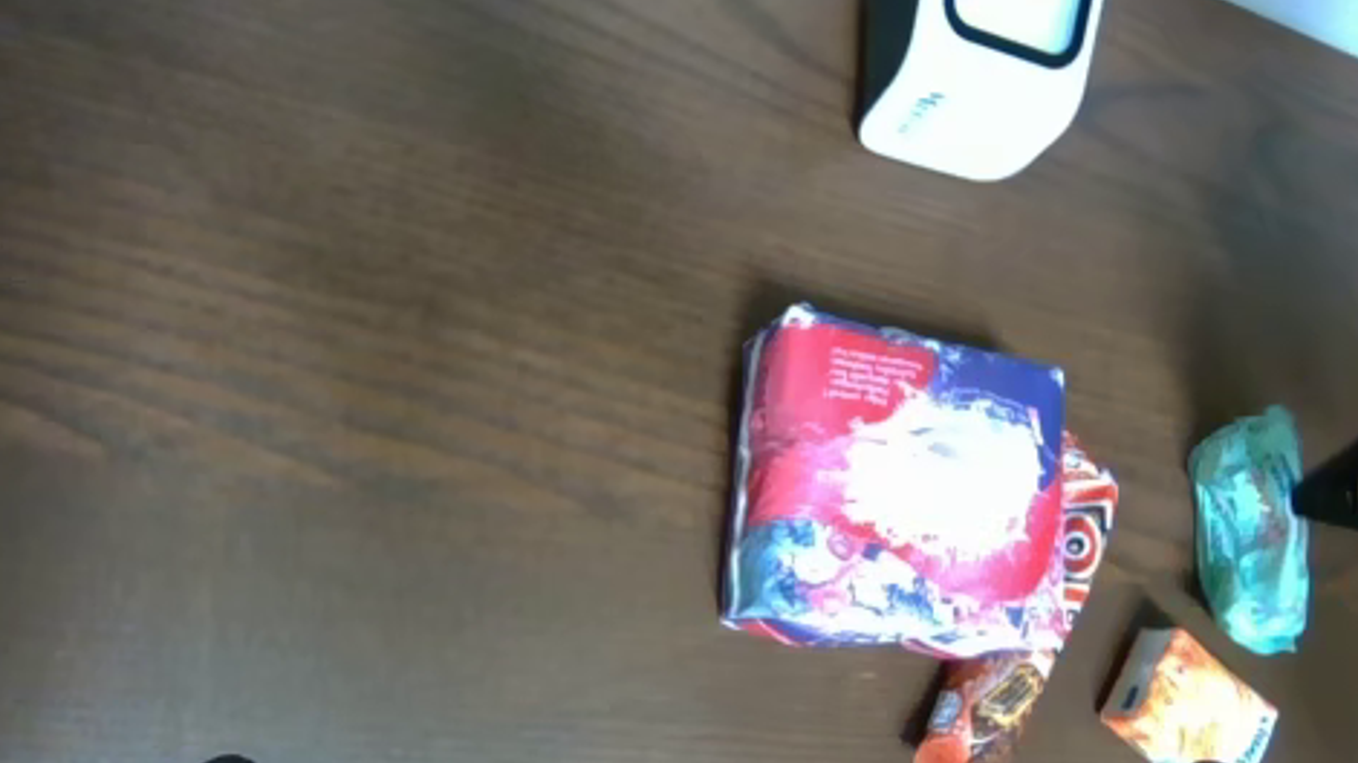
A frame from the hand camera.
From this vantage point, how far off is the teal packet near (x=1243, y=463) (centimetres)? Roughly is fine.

about 44 cm

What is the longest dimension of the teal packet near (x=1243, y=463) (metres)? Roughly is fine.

about 0.11 m

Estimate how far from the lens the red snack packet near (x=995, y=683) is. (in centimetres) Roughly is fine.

about 39 cm

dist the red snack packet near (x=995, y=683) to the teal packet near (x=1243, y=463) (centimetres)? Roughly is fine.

about 17 cm

